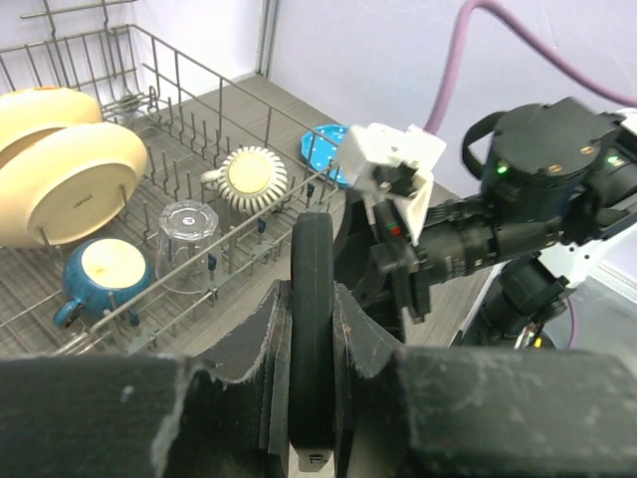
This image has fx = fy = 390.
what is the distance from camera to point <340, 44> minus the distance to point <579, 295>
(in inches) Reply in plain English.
It's 5.7 inches deeper.

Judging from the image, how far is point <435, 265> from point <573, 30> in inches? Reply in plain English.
It's about 22.6 inches.

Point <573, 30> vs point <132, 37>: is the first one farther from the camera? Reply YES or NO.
NO

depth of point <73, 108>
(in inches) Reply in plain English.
About 17.6 inches from the camera.

